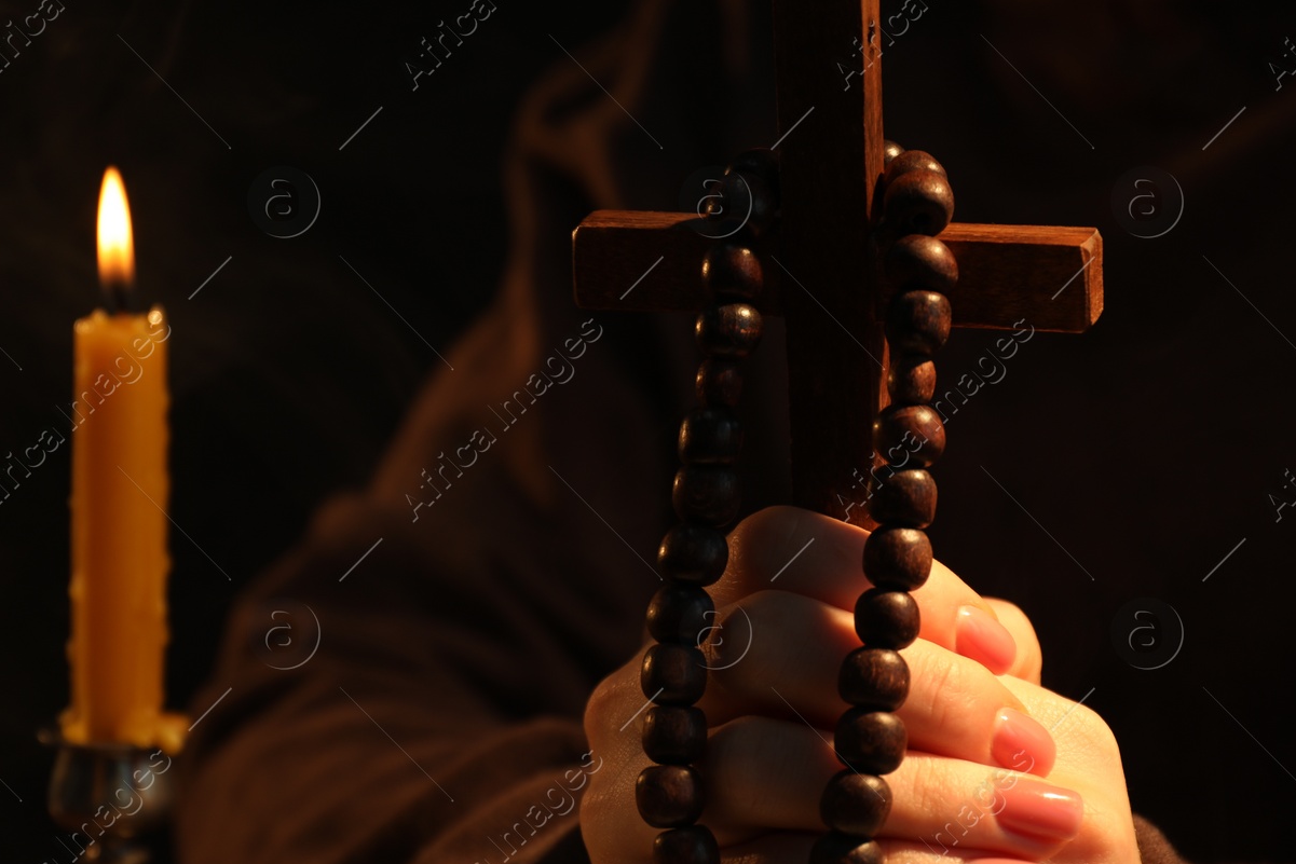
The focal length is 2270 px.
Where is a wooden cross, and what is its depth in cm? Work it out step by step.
Position in the image: (836, 243)
Edge pixels: (775, 0), (868, 523)
Size in pixels = sqrt((868 - 775)^2 + (523 - 0)^2) = 531 px
True size ≈ 9.3 cm
Depth = focal length * true size / size in pixels = 2270 * 9.3 / 531 = 39.8 cm
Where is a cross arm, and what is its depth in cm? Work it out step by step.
Position in the image: (982, 257)
Edge pixels: (573, 257), (1101, 277)
Size in pixels = sqrt((1101 - 573)^2 + (277 - 257)^2) = 528 px
True size ≈ 9.1 cm
Depth = focal length * true size / size in pixels = 2270 * 9.1 / 528 = 39.1 cm
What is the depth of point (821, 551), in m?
0.402
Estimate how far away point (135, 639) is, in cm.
42.3
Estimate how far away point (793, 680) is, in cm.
40.1
